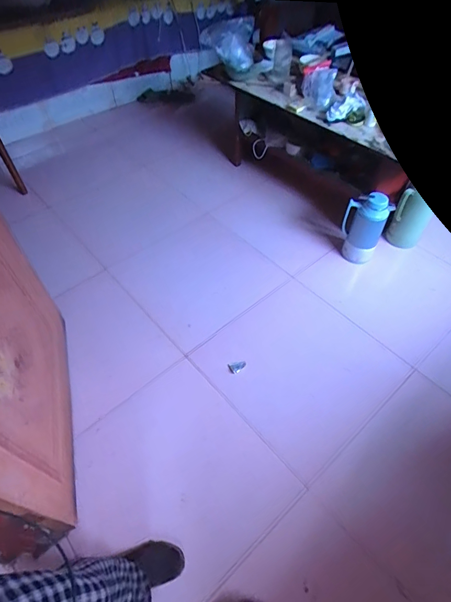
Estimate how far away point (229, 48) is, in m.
1.53
